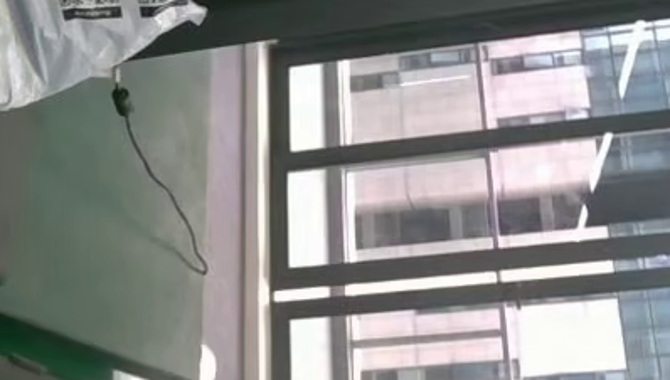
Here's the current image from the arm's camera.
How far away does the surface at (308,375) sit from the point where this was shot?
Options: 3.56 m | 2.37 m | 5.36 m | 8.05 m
3.56 m
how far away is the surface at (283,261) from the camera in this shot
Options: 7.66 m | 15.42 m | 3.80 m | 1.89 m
3.80 m
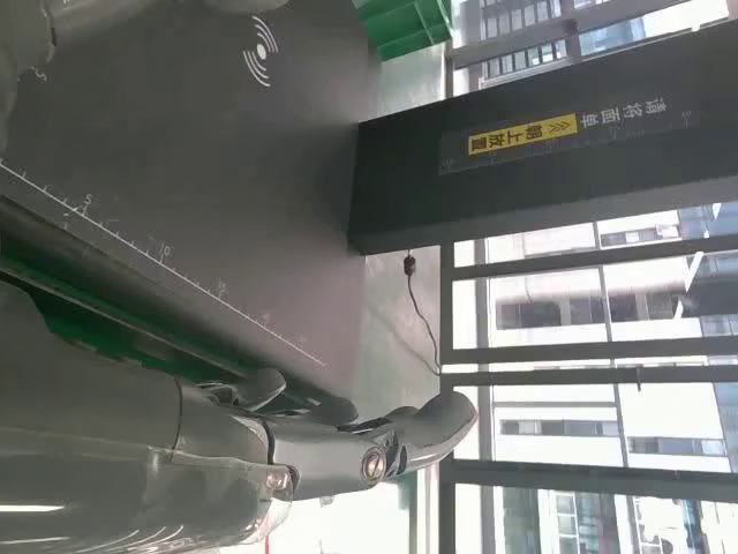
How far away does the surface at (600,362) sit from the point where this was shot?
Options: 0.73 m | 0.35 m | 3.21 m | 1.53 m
3.21 m
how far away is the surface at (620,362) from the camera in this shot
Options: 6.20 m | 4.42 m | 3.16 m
3.16 m
